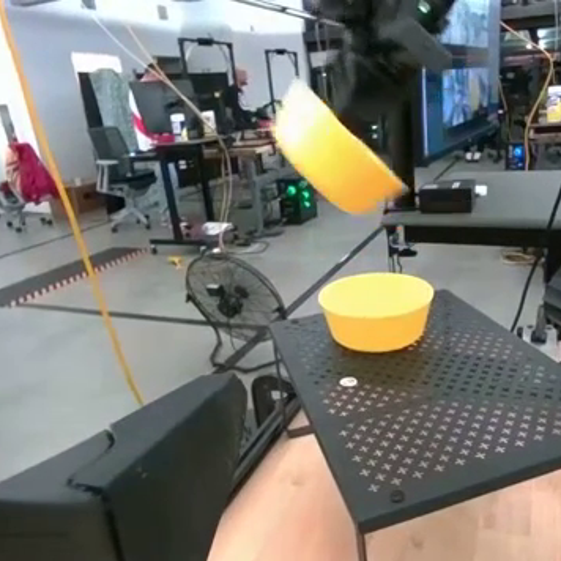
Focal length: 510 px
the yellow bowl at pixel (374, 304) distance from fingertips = 38 cm
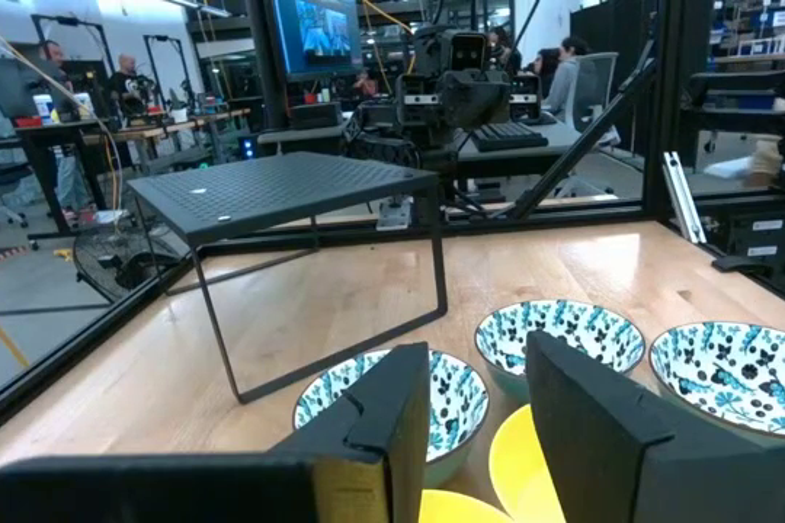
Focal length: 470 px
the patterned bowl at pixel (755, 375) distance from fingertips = 33 cm
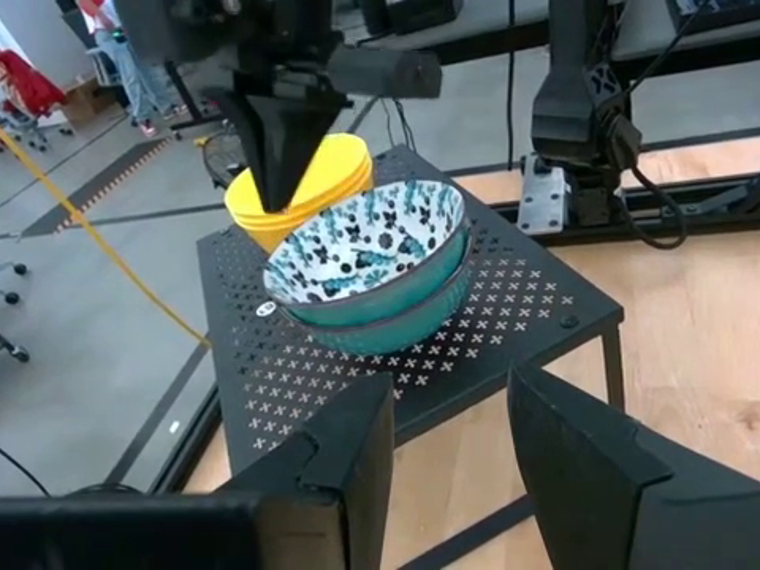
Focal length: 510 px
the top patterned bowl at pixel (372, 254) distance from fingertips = 20 cm
